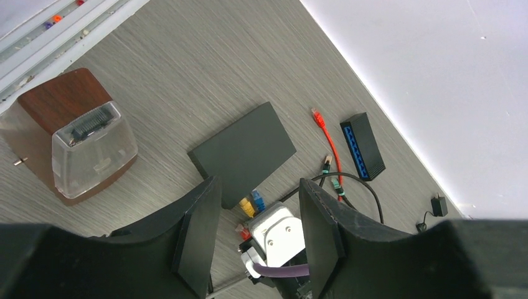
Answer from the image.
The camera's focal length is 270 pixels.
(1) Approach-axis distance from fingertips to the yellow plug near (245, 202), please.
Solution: 12.0 cm
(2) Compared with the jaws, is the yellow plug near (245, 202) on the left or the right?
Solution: Left
